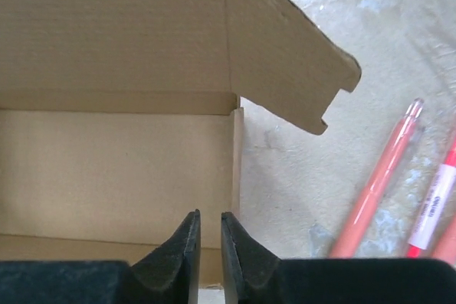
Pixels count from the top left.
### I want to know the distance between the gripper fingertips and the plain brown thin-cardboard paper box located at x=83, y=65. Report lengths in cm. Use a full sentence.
The plain brown thin-cardboard paper box located at x=83, y=65 sits 8.3 cm from the gripper's fingertips.

